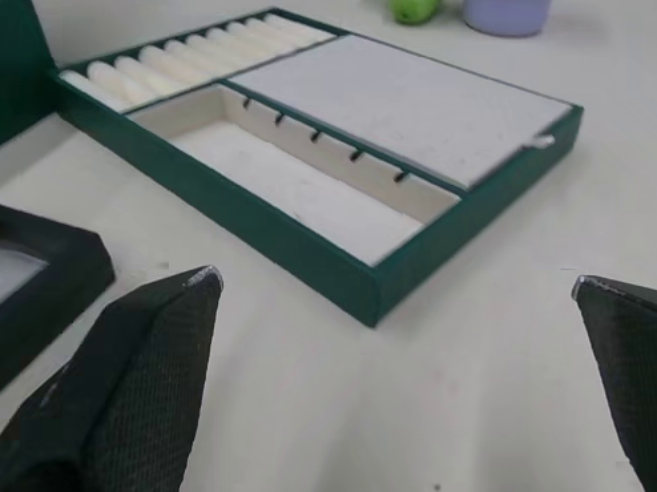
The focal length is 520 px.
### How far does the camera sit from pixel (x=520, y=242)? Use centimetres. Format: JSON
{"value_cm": 19.8}

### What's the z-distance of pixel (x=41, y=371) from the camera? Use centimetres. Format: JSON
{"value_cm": 15.3}

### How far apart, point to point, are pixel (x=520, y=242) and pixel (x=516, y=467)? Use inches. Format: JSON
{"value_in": 3.7}

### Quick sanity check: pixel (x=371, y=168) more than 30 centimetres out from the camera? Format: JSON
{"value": false}

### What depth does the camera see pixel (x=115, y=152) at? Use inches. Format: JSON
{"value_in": 9.7}

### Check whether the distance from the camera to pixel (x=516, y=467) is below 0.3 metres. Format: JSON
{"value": true}

